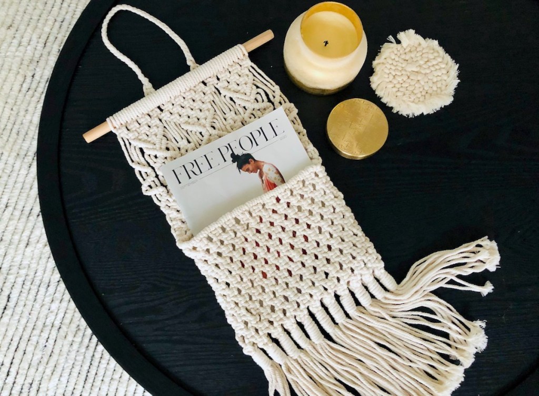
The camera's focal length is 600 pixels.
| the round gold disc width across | 0.090 meters |
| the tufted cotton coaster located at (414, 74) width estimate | 0.124 meters |
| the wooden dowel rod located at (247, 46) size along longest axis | 0.321 meters |
